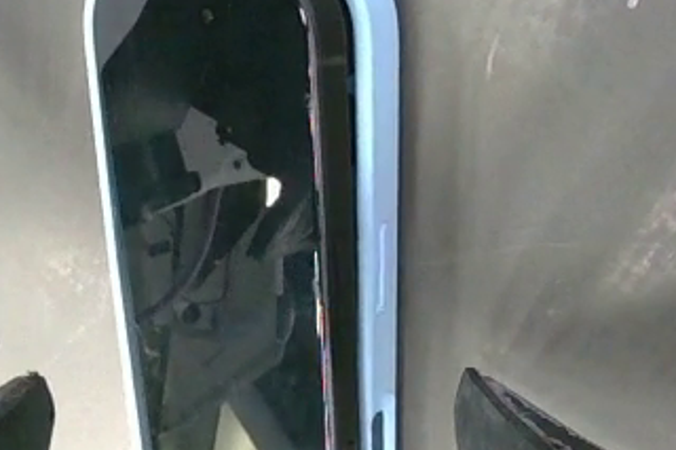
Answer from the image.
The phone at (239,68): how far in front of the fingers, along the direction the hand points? About 4 centimetres, forward only.
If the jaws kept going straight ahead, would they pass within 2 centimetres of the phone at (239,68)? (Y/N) N.
